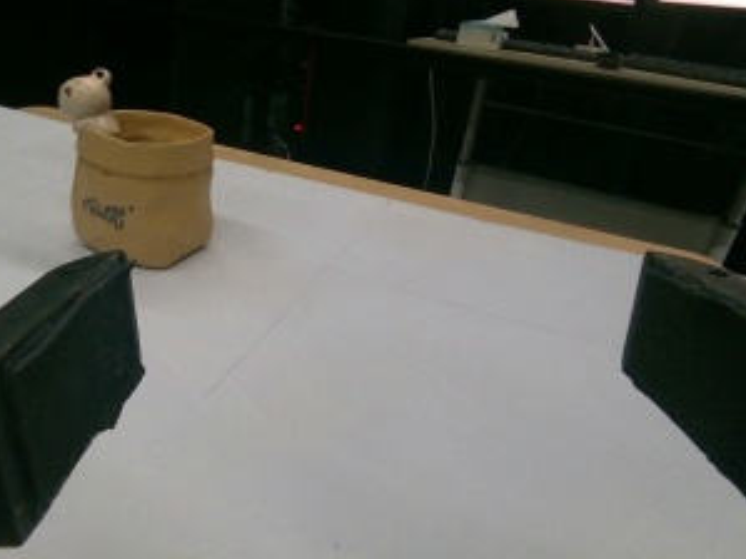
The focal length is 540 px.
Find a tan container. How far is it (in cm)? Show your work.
Location: (143, 165)
Opposite edges: (74, 186), (208, 190)
Apparent size = sqrt((208 - 74)^2 + (190 - 186)^2) = 134 px
True size ≈ 7.7 cm
Distance from the camera = focal length * true size / apparent size = 540 * 7.7 / 134 = 31.0 cm
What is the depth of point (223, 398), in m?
0.232
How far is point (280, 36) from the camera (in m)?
1.180
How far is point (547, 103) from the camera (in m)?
1.654
